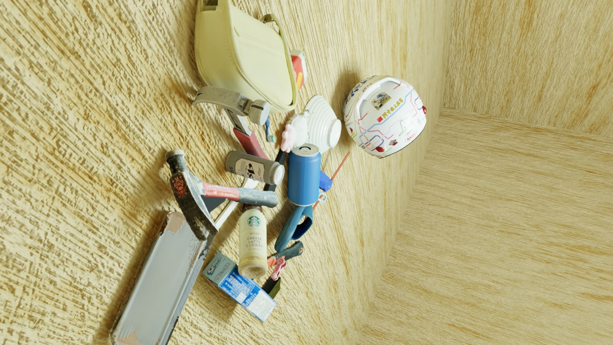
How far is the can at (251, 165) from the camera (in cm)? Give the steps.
Opposite edges: (225, 160), (283, 176)
Physical size ≈ 11.3 cm
Size in the image = sqrt((283 - 225)^2 + (176 - 160)^2) = 60 px
Focal length ≈ 440 px
Distance from the camera = focal length * physical size / size in the image = 440 * 11.3 / 60 = 82.9 cm
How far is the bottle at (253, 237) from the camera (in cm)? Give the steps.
Opposite edges: (253, 205), (253, 279)
Physical size ≈ 14.8 cm
Size in the image = 279 - 205 = 74 px
Distance from the camera = focal length * physical size / size in the image = 440 * 14.8 / 74 = 88.0 cm
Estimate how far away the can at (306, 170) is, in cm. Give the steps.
Opposite edges: (305, 143), (302, 205)
Physical size ≈ 15.6 cm
Size in the image = sqrt((305 - 302)^2 + (205 - 143)^2) = 62 px
Distance from the camera = focal length * physical size / size in the image = 440 * 15.6 / 62 = 110.7 cm
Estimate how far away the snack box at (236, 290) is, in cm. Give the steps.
Opposite edges: (210, 261), (271, 312)
Physical size ≈ 16.8 cm
Size in the image = sqrt((271 - 210)^2 + (312 - 261)^2) = 80 px
Distance from the camera = focal length * physical size / size in the image = 440 * 16.8 / 80 = 92.4 cm
